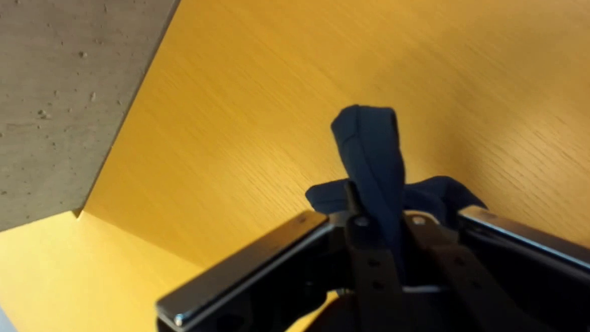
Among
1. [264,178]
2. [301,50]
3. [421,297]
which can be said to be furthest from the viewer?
[264,178]

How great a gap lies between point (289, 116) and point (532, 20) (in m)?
0.281

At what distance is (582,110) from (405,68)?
0.172 metres

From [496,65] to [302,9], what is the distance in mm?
230

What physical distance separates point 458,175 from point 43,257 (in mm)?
883

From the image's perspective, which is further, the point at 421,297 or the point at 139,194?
the point at 139,194

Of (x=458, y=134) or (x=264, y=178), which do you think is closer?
(x=458, y=134)

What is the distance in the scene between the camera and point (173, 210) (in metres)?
0.617

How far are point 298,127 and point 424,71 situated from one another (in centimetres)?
16.8

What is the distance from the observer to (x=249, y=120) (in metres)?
0.515

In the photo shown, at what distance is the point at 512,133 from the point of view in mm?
371

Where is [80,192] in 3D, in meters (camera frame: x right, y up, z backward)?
(-0.394, -0.050, -0.689)

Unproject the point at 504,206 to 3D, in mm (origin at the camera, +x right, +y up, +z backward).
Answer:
(222, -44, -385)

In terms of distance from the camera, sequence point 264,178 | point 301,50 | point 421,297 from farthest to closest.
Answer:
point 264,178, point 301,50, point 421,297

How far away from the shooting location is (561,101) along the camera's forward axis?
0.347 meters

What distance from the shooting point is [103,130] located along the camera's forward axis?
0.609 metres

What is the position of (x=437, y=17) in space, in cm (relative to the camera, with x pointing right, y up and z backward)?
(15.0, 15.6, -38.4)

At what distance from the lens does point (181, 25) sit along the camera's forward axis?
54.2cm

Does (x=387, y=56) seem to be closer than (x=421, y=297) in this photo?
No

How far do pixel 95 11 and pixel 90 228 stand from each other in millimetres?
449

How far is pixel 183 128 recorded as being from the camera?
57.5 centimetres

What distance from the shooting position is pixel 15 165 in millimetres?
527

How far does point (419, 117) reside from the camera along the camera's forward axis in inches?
16.14
